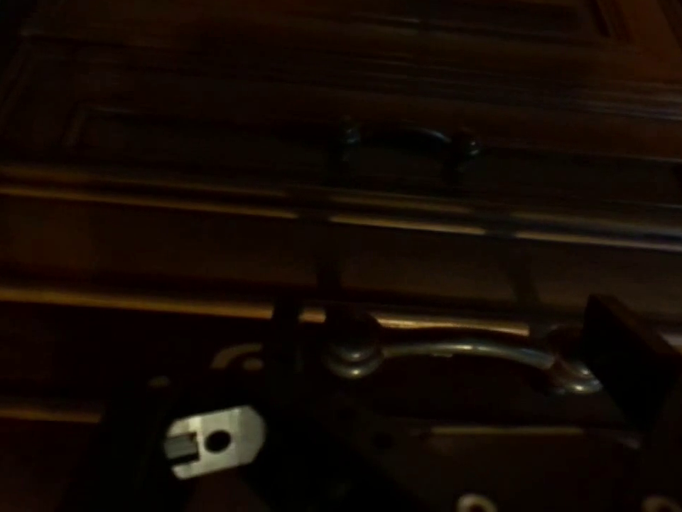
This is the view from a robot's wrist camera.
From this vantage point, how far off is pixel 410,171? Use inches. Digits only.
12.5
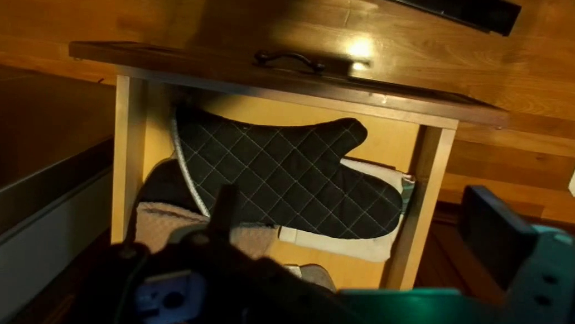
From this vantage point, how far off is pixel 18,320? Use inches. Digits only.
20.0
